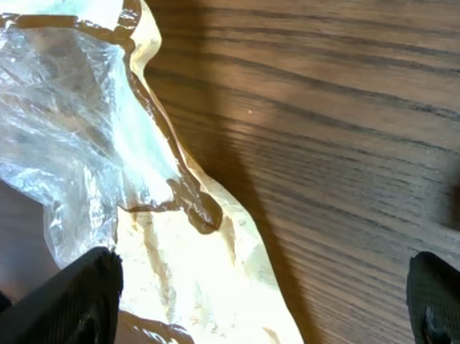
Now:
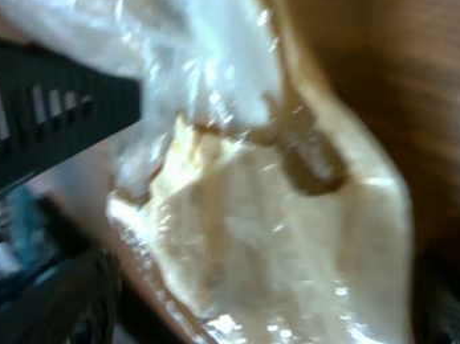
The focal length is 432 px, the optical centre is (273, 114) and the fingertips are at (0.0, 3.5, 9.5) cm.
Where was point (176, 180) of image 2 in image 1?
[129, 243]
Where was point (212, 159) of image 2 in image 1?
[148, 225]
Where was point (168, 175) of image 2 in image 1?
[122, 241]
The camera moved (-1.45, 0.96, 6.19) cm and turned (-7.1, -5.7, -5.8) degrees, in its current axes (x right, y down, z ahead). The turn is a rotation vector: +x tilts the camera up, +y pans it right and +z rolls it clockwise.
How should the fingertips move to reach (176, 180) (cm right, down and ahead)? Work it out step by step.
Match in image 1: (129, 243)
Lens distortion: small
Corrected for the turn = (129, 243) rotated by (7.1, 5.7, 5.8) degrees = (170, 172)
Shift in y = 172 - 180 = -8 px, too small to triangulate
Depth ≈ 13.7 cm
Right of the camera = (x - centre x) × depth / focal length = (176 - 273) × 13.7 / 432 = -3.1 cm
Down from the camera = (y - centre y) × depth / focal length = (180 - 114) × 13.7 / 432 = 2.1 cm
From the fingertips = (right, down, depth) - fingertips = (-3.1, 2.1, 13.7) - (0.0, 3.5, 9.5) = (-3.1, -1.4, 4.2) cm
If I closed now, would that point be between the fingertips? no
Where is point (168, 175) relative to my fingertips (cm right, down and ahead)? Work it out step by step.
Match in image 1: (122, 241)
Lens distortion: small
Corrected for the turn = (122, 241) rotated by (7.1, 5.7, 5.8) degrees = (163, 169)
Shift in y = 169 - 175 = -6 px, too small to triangulate
Depth ≈ 13.9 cm
Right of the camera = (x - centre x) × depth / focal length = (168 - 273) × 13.9 / 432 = -3.4 cm
Down from the camera = (y - centre y) × depth / focal length = (175 - 114) × 13.9 / 432 = 2.0 cm
From the fingertips = (right, down, depth) - fingertips = (-3.4, 2.0, 13.9) - (0.0, 3.5, 9.5) = (-3.4, -1.5, 4.4) cm
If I closed now, would that point be between the fingertips? no
